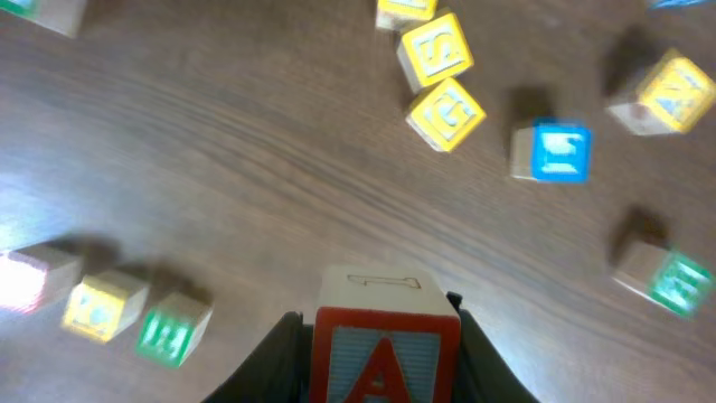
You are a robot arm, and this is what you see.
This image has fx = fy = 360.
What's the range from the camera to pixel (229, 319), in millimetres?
255 mm
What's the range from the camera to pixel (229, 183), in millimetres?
241 mm
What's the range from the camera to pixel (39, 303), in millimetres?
226 mm
